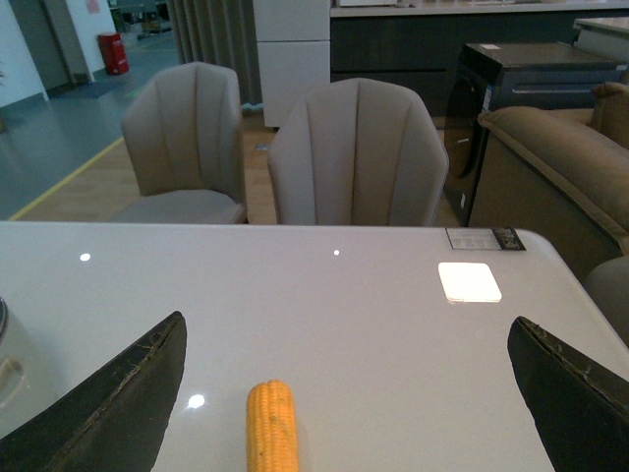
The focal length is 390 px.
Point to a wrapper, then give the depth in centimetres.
No wrapper in this image.
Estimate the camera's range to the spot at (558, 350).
8.4 centimeters.
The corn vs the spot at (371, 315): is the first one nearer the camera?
Yep.
